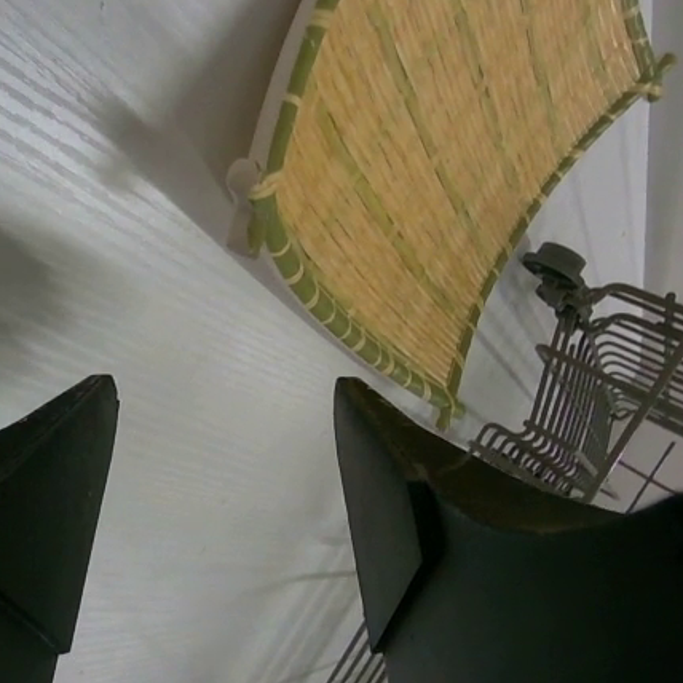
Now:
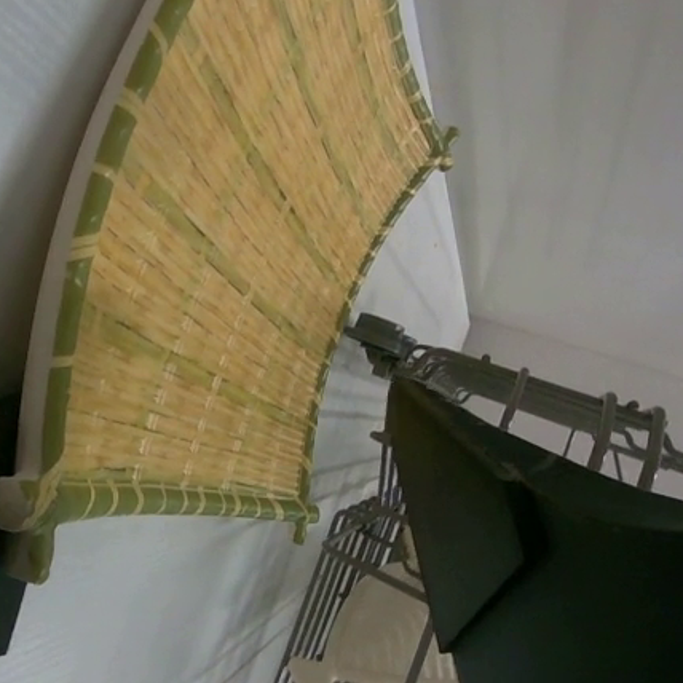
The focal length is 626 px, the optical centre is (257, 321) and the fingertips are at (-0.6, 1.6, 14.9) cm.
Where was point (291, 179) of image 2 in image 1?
[490, 59]
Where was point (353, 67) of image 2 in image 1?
out of view
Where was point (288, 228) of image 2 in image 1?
[479, 110]
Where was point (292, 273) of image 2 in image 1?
[477, 160]
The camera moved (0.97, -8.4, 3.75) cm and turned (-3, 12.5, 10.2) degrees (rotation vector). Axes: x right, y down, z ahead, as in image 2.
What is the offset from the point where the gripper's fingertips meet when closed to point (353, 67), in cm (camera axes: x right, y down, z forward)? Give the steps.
In image 1: out of view, so can't triangulate
Depth by eye ≈ 22.8 cm
Right of the camera = (x − centre x) × depth / focal length = (353 − 257) × 22.8 / 626 = 3.5 cm
Down from the camera = (y − centre y) × depth / focal length = (67 − 321) × 22.8 / 626 = -9.3 cm
From the fingertips = (right, down, depth) − fingertips = (3.5, -9.3, 22.8) − (-0.6, 1.6, 14.9) = (4.1, -10.9, 7.9) cm
Would closing now pinch that exact spot? no
